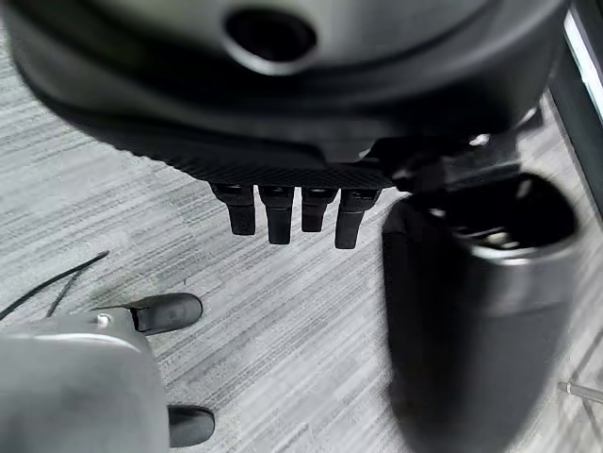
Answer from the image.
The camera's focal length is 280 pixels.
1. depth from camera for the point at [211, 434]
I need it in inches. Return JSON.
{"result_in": 22.0}
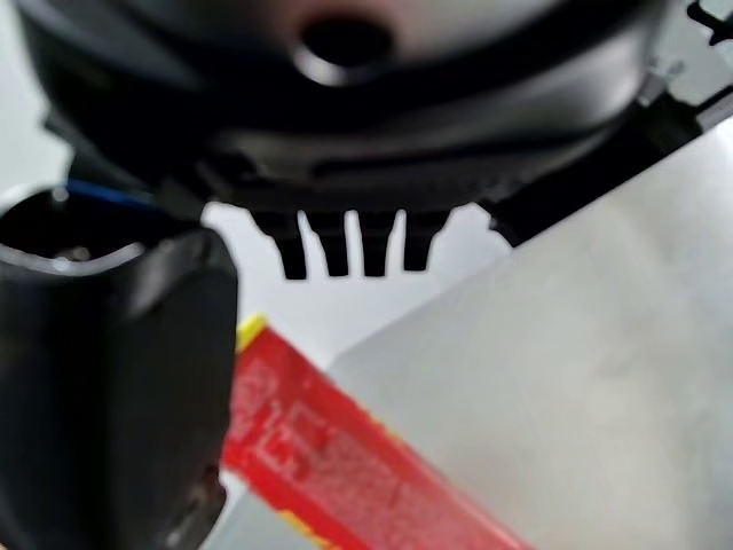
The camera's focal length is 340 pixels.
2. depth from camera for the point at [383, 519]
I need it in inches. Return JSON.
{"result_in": 5.9}
